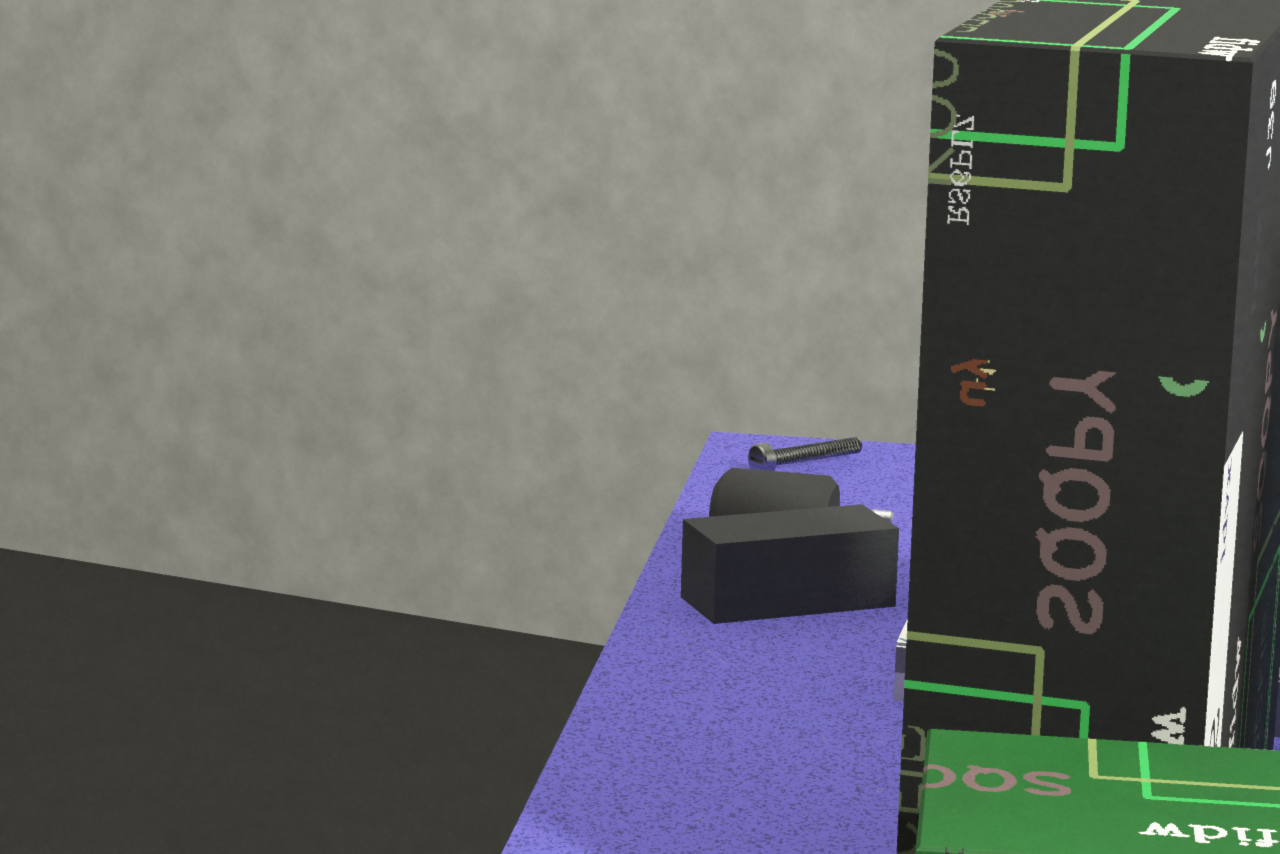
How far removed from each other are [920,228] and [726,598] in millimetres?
2571

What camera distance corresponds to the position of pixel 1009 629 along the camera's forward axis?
0.70 metres

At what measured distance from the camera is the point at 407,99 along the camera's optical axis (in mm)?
3749

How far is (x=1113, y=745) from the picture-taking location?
671 millimetres

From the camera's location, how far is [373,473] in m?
3.88

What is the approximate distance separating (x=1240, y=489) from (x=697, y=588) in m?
0.32

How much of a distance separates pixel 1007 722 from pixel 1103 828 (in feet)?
0.26

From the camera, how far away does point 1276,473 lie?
0.79m

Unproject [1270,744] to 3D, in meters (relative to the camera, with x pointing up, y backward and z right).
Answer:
(-0.081, -0.845, 0.161)

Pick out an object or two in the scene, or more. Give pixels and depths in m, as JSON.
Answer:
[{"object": "bolt", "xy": [800, 453], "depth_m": 1.162}]

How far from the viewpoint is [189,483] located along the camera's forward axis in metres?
3.98

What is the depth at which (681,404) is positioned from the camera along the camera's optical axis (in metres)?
3.70

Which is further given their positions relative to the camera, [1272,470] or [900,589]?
[900,589]

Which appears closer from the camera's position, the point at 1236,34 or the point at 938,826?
the point at 938,826

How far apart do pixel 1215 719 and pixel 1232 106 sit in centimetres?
13.6

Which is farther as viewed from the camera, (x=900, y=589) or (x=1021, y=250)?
(x=900, y=589)

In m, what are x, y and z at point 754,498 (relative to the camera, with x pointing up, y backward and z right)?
(-0.023, -1.046, 0.036)

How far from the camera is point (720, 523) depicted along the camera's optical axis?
1.01 m
